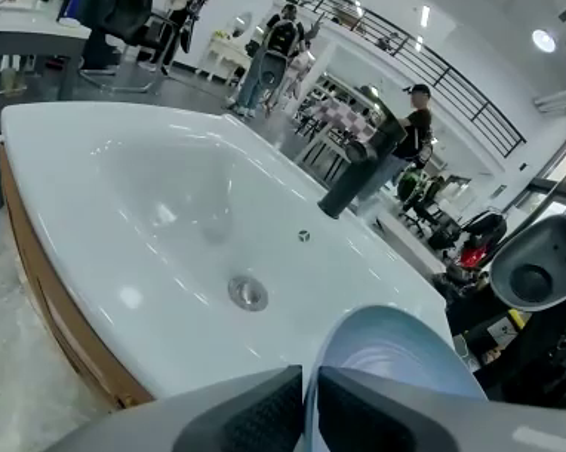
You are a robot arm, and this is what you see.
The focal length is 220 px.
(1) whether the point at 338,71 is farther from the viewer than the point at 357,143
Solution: Yes.
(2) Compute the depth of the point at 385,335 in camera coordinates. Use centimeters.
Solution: 14.8 cm.
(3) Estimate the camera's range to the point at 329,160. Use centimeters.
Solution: 268.7 cm.
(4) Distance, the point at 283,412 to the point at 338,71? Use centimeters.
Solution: 600.1 cm.
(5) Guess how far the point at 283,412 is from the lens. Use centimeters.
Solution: 7.4 cm.
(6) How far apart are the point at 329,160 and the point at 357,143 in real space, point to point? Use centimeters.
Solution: 257.4 cm.
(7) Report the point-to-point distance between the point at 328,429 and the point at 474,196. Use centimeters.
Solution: 555.0 cm.
